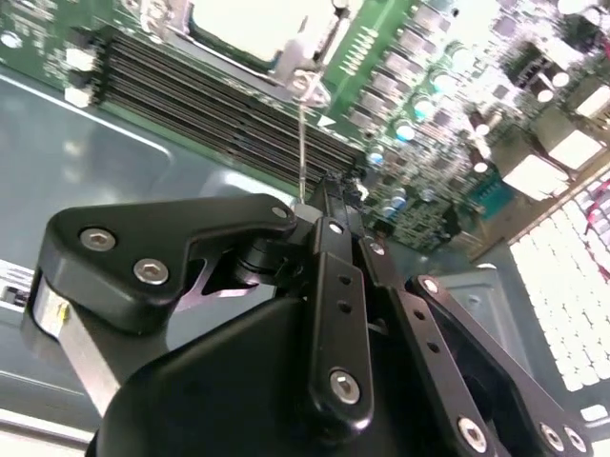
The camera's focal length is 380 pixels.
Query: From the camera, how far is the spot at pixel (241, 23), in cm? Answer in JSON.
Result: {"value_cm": 16.0}
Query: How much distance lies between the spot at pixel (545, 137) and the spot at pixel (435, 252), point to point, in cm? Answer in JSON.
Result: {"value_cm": 9.9}
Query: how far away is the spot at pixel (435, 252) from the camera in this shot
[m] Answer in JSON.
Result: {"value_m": 0.248}
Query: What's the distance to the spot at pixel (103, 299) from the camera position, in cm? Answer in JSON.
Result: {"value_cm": 6.6}
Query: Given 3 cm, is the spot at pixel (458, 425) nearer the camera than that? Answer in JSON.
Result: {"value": false}
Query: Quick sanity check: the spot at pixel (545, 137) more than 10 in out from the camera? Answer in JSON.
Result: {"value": false}
